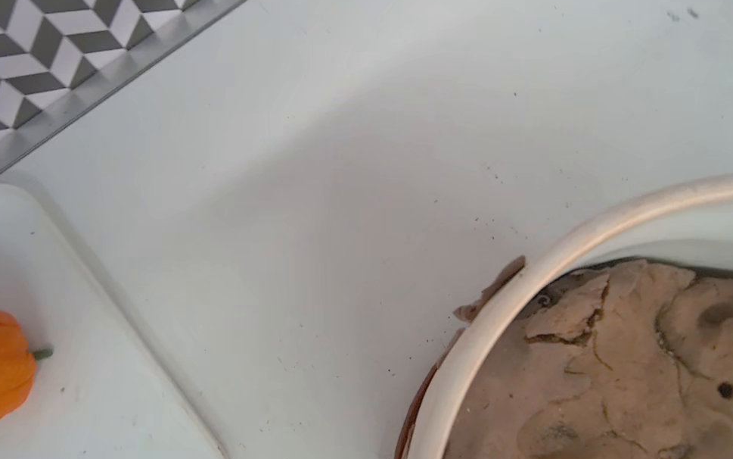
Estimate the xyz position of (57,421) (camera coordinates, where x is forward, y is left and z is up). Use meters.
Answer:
(0.284, 0.183, -0.107)

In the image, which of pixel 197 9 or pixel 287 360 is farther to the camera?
pixel 197 9

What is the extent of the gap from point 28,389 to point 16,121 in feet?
0.62

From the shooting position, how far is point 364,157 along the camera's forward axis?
0.32 meters

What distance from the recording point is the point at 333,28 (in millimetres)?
349

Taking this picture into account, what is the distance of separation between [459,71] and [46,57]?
0.932ft

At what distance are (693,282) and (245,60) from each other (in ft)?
0.93

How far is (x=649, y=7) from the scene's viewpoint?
0.34 meters

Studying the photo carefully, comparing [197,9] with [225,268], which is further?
[197,9]

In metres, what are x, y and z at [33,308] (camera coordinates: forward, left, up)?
(0.304, 0.210, -0.047)

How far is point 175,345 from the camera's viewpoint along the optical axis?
0.960 feet

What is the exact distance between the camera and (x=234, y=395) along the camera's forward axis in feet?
0.93

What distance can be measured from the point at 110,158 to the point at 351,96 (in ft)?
0.55

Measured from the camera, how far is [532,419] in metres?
0.18

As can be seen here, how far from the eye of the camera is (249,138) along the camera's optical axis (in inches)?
12.99

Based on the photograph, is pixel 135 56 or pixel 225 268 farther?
pixel 135 56

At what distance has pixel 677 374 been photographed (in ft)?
0.59

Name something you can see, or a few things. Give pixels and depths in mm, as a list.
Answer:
- pot [683, 201]: 150 mm
